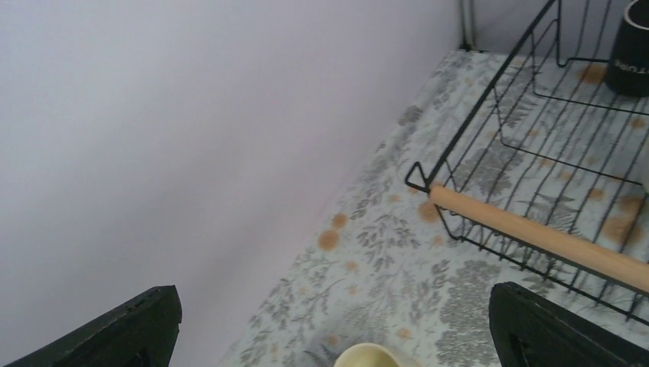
Query: Fingertips to the handle at (609, 263), what's the distance? Use a full sentence.
Result: Measured from the fingertips, the handle at (609, 263) is 255 millimetres away.
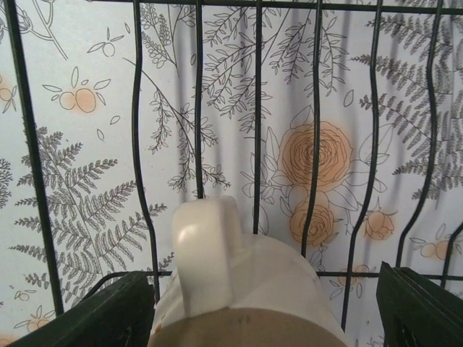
Query: Fingertips to the mug at (241, 271), what's the distance? Use a full sentence.
Result: Measured from the fingertips, the mug at (241, 271) is 23 millimetres away.
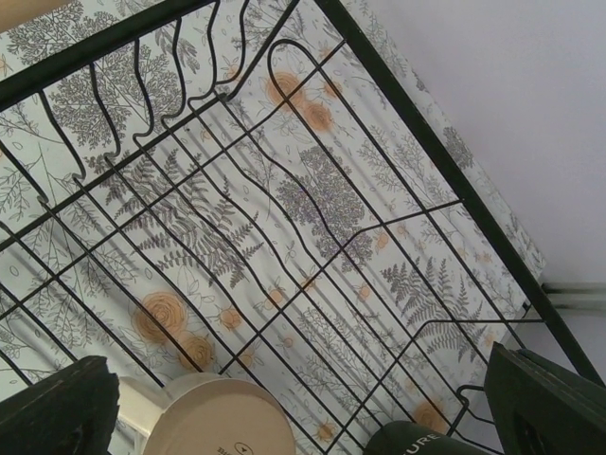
Query: Fingertips to the mug at (212, 414), what's the distance? Use a full sentence.
Result: Measured from the fingertips, the mug at (212, 414) is 163 millimetres away.
